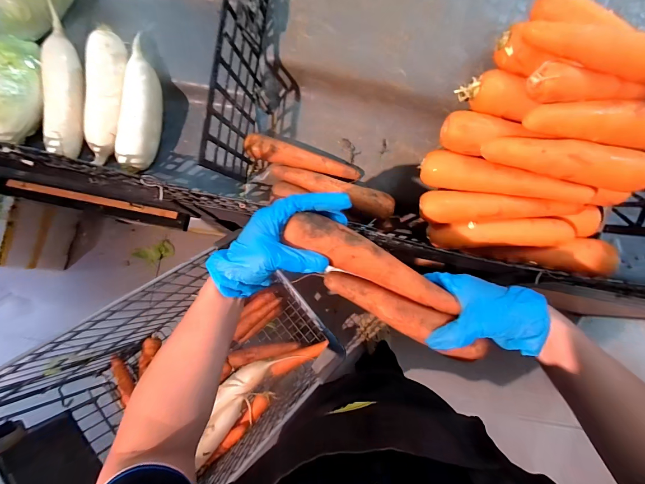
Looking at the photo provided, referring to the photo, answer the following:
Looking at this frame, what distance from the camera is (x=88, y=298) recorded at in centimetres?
142.8

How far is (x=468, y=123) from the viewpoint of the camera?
40.2cm

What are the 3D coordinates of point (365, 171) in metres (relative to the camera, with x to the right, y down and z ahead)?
(0.071, -0.117, 0.515)

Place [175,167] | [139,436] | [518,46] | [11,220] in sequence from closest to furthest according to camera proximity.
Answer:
[139,436]
[518,46]
[175,167]
[11,220]

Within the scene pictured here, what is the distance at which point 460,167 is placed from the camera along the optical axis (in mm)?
424

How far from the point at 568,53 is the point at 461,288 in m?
0.297

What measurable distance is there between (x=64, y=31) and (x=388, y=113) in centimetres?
60.9

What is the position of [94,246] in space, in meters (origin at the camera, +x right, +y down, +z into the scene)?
(-0.990, 0.021, 1.351)

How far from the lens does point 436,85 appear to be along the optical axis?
17.64 inches

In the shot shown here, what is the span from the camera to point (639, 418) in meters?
0.286

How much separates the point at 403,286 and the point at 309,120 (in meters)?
0.317

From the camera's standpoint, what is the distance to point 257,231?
1.071ft

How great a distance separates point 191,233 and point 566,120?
1.309m

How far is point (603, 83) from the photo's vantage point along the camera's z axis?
360 mm

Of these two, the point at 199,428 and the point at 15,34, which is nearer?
the point at 199,428

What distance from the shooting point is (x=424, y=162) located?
44.6 cm

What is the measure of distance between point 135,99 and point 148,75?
0.055 metres

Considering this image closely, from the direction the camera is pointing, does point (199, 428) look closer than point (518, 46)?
Yes

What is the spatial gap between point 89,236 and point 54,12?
1007mm

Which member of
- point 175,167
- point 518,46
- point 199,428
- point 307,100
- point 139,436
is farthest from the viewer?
point 175,167

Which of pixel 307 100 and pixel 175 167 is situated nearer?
pixel 307 100

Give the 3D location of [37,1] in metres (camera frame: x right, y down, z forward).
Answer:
(-0.496, -0.419, 0.542)

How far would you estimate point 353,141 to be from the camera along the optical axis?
507 millimetres
